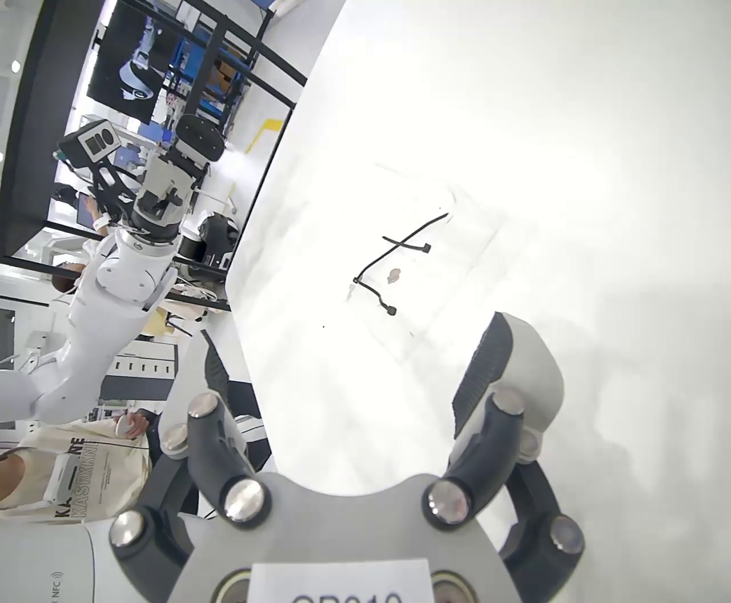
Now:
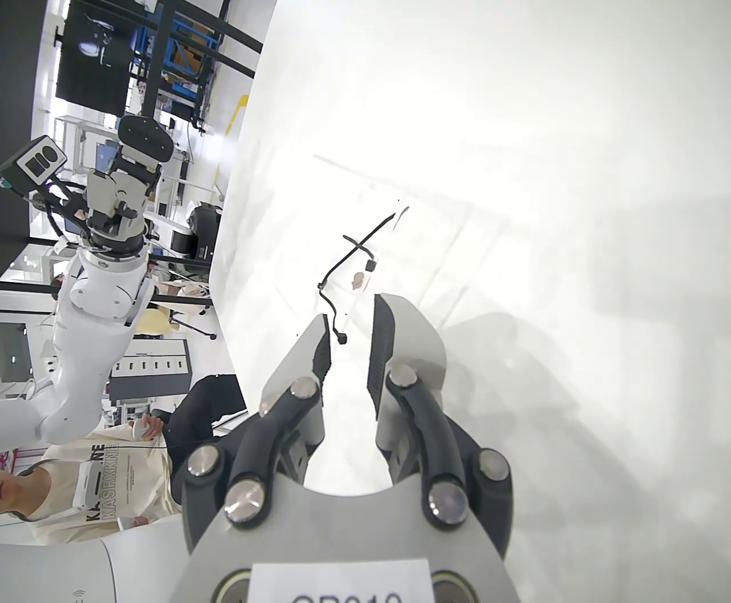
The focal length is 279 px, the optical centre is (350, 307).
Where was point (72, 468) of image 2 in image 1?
[48, 459]
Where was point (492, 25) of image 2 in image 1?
[529, 79]
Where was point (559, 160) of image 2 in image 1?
[580, 184]
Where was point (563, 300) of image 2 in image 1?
[582, 289]
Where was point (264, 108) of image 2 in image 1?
[307, 127]
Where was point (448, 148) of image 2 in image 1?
[486, 170]
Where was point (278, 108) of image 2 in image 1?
[322, 128]
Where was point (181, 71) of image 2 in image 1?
[210, 89]
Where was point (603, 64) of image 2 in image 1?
[618, 116]
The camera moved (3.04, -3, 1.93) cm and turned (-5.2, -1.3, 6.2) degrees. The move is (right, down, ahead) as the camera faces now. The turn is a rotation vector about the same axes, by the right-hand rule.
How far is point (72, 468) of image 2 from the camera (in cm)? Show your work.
Same point in image 1: (48, 459)
Lens distortion: too large to triangulate
Depth by eye ≈ 85.0 cm
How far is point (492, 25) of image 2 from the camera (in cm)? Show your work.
Same point in image 1: (529, 79)
Lens distortion: too large to triangulate
Depth by eye ≈ 13.0 cm
